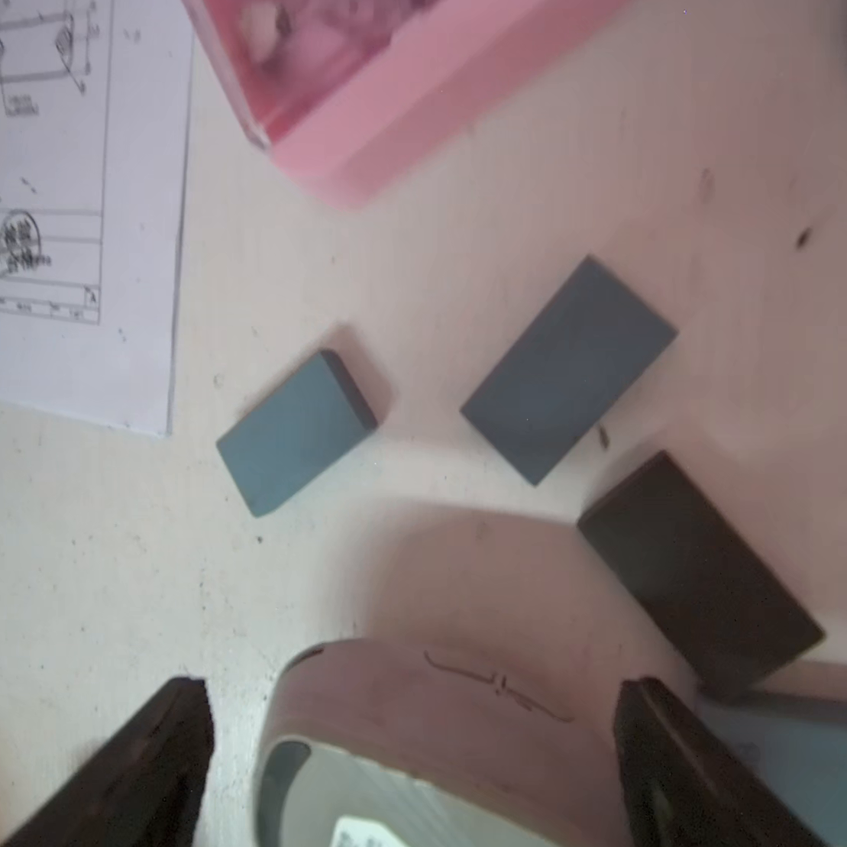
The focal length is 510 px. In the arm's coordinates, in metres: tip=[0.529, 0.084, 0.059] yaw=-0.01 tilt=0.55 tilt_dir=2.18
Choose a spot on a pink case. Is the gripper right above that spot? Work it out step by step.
Pink case: at (347, 136)
Where the gripper would land: (485, 610)
Offset right in the image: about -0.033 m
Offset up in the image: about 0.117 m
Image right, in the arm's axes = (cos(yaw), sin(yaw)) = (cos(-0.01), sin(-0.01)) = (1.000, -0.010)
Image up, in the arm's axes = (-sin(yaw), cos(yaw)) = (0.010, 1.000)
Move = offset right * image right + offset up * image up = -0.033 * (1.000, -0.010) + 0.117 * (0.010, 1.000) = (-0.032, 0.117) m
New position = tip + move = (0.529, 0.084) + (-0.032, 0.117) = (0.497, 0.201) m
Distance to move = sqrt((-0.032)^2 + 0.117^2) = 0.121 m
Lined up (within 0.02 m)? 0.121 >= 0.02, so no
